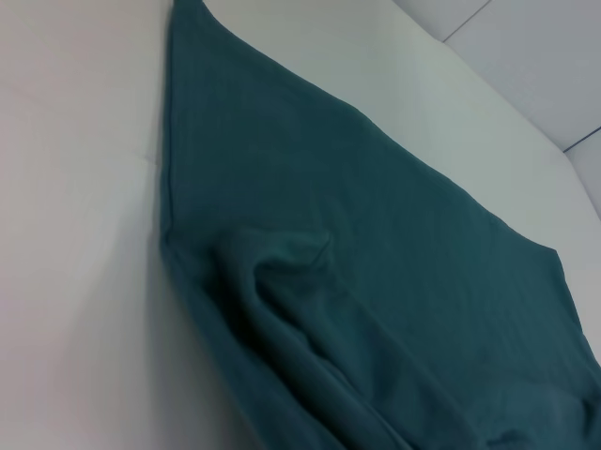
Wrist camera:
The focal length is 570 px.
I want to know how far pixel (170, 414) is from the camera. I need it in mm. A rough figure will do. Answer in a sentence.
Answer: From where the picture was taken, pixel (170, 414) is about 237 mm away.
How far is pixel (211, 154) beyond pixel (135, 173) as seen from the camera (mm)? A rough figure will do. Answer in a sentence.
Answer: The depth gap between pixel (135, 173) and the farther pixel (211, 154) is 49 mm.
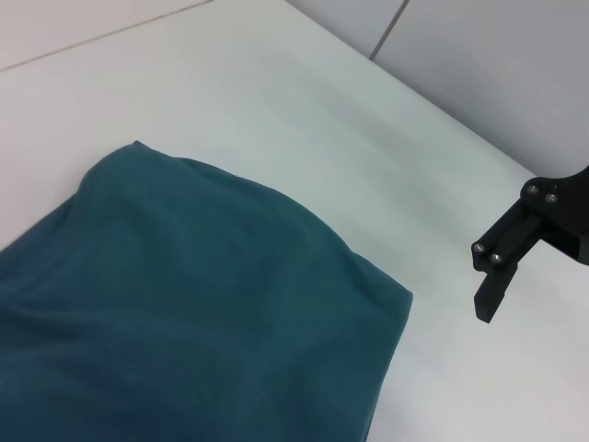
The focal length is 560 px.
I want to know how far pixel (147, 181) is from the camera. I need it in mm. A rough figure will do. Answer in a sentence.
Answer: From where the picture was taken, pixel (147, 181) is about 350 mm away.
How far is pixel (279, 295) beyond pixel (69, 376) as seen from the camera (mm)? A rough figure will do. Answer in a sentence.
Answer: The depth gap between pixel (69, 376) and the farther pixel (279, 295) is 70 mm.
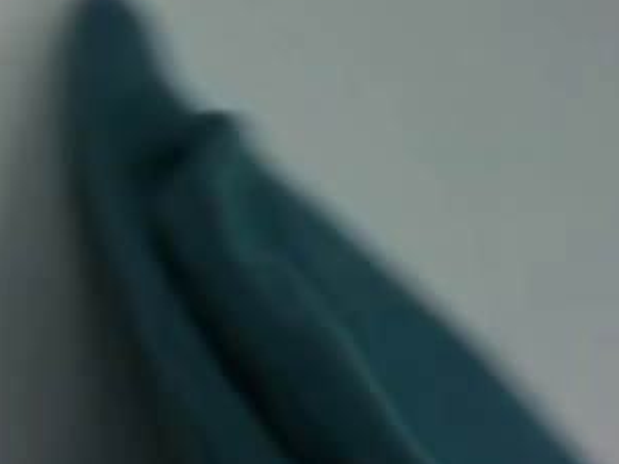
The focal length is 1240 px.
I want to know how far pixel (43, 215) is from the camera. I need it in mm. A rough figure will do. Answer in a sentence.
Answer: From where the picture was taken, pixel (43, 215) is about 269 mm away.
